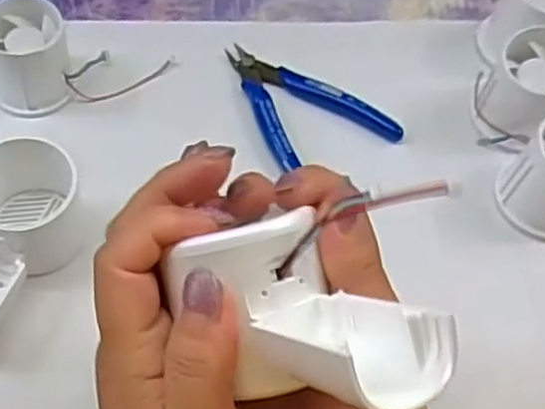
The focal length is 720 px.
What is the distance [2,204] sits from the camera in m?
0.41

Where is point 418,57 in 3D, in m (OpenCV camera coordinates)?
(0.095, -0.097, 0.513)

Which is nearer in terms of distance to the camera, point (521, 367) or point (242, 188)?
point (242, 188)

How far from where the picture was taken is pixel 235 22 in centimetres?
51.1

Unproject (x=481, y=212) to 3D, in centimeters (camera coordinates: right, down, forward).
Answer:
(12.1, 0.6, 44.7)

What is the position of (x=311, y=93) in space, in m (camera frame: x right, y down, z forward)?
(0.023, -0.070, 0.475)

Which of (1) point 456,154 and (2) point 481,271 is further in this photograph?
(1) point 456,154

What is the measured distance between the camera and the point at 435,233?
446 mm

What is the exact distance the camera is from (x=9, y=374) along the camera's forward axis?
1.186 ft

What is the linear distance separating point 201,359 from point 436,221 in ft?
0.85

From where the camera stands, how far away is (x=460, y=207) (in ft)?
1.47

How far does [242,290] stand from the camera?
0.761ft

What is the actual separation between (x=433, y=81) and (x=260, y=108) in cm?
11.9

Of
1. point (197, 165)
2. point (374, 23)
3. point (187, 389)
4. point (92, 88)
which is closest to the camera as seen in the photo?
point (187, 389)

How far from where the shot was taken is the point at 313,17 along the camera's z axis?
20.74 inches

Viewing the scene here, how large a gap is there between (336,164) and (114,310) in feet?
0.82

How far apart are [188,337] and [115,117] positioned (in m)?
0.27

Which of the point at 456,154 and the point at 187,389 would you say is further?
the point at 456,154

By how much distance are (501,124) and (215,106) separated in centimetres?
17.3

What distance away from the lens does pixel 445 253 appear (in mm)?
439

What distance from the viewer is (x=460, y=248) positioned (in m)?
0.44

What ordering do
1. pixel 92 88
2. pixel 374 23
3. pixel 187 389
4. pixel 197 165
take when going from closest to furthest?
pixel 187 389, pixel 197 165, pixel 92 88, pixel 374 23

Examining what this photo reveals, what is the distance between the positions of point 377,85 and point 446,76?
47 mm
